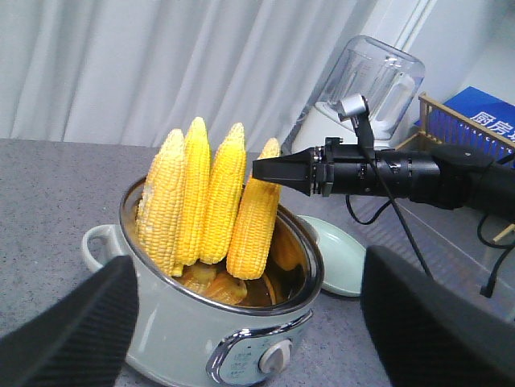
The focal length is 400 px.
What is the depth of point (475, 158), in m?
0.454
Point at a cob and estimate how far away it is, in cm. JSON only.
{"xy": [249, 247], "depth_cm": 49.3}
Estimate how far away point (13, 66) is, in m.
0.618
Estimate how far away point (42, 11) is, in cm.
58.8
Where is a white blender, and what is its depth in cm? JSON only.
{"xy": [374, 70], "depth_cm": 97.4}
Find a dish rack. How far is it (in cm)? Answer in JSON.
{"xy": [442, 125], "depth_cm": 130.1}
